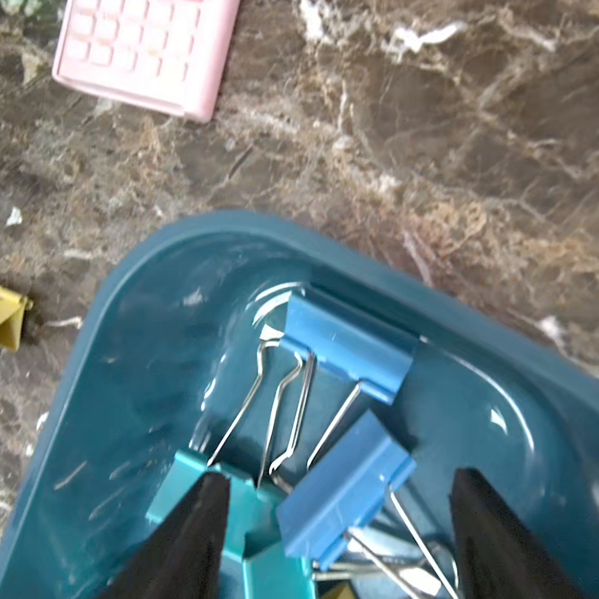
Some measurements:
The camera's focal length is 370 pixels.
### What sign is the dark teal storage box seen at [497, 408]'s horizontal offset from centre if rightward counts as positive, positive or negative?
positive

### Which direction, left or right, would you tug the dark teal storage box seen at [497, 408] to get it farther from the middle of the image?
right

